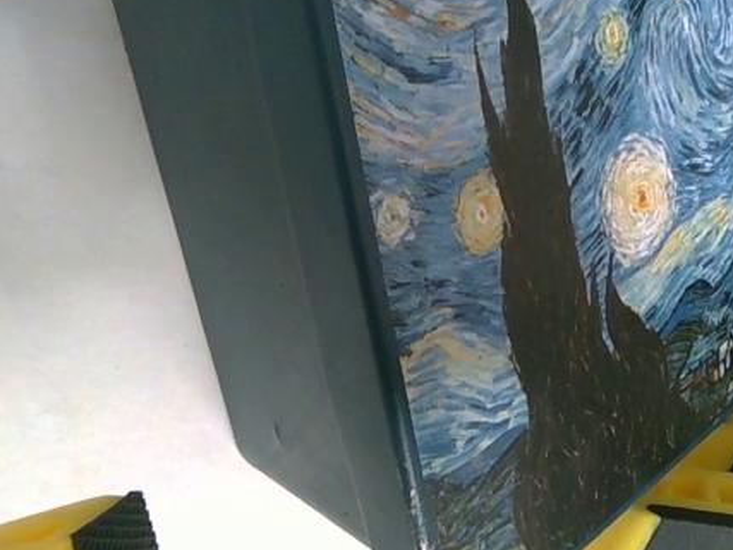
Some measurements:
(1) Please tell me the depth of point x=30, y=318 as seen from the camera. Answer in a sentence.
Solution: Point x=30, y=318 is at a depth of 0.135 meters.
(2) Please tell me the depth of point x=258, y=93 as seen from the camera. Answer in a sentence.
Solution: Point x=258, y=93 is at a depth of 0.093 meters.
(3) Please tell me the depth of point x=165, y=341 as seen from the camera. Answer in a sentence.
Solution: Point x=165, y=341 is at a depth of 0.150 meters.
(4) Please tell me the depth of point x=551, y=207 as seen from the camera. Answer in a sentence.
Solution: Point x=551, y=207 is at a depth of 0.099 meters.
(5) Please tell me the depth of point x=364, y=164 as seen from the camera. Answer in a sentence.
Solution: Point x=364, y=164 is at a depth of 0.079 meters.
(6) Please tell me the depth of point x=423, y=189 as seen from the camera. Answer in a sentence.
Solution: Point x=423, y=189 is at a depth of 0.084 meters.
